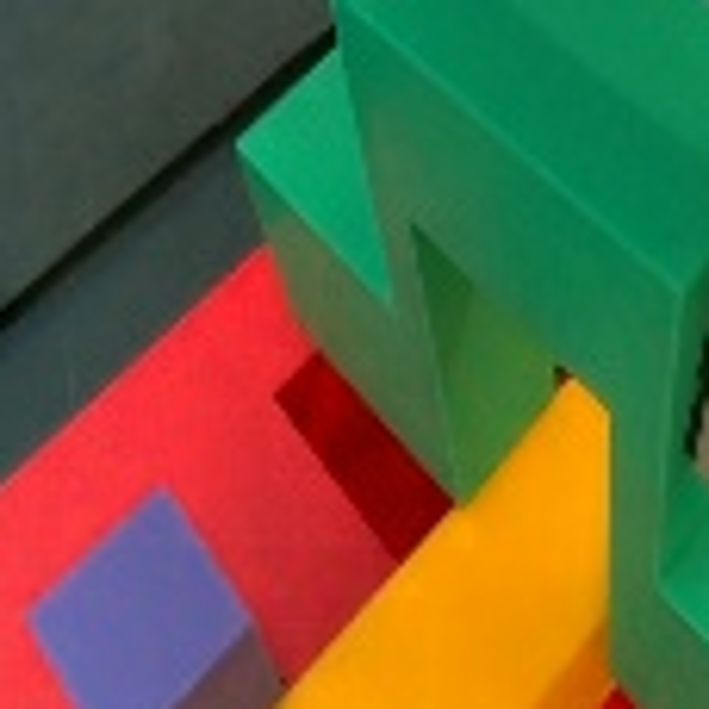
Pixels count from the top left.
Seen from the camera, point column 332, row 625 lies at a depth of 0.231 metres.
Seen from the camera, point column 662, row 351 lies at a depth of 0.115 metres.
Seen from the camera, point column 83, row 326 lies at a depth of 0.353 metres.
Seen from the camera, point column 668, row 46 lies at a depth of 0.125 metres.
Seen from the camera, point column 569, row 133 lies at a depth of 0.122 metres.
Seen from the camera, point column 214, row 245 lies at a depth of 0.361 metres.
